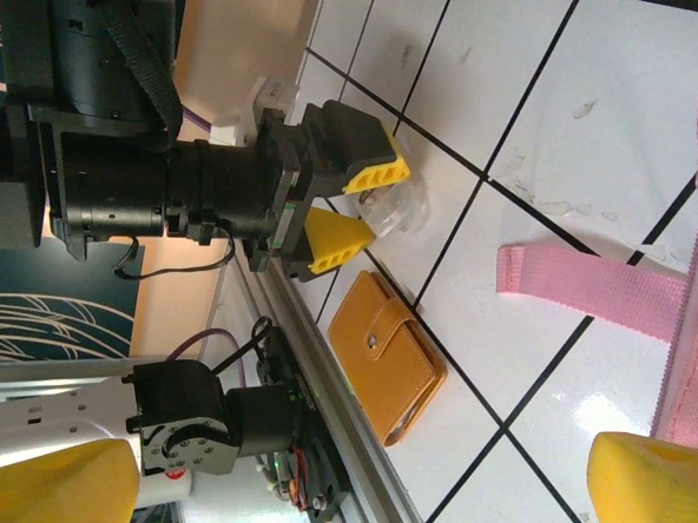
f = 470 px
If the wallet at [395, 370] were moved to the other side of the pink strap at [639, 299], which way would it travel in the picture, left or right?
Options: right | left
right
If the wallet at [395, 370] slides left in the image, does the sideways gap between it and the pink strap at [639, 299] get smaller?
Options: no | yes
no
